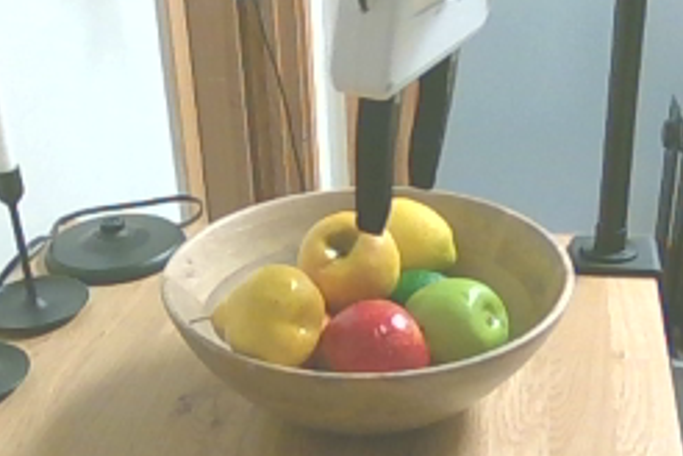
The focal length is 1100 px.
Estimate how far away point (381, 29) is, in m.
0.579
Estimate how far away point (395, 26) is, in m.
0.581
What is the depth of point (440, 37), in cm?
65.7
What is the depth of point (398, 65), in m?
0.600
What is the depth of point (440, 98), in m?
0.728
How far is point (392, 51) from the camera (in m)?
0.587
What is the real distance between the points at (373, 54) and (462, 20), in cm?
13.2
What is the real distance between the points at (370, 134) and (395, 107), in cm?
2.4
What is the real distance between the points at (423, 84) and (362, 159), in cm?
9.8
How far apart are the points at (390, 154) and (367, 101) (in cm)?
3.5
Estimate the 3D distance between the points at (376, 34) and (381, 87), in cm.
2.9
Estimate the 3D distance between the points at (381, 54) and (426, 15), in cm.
5.8
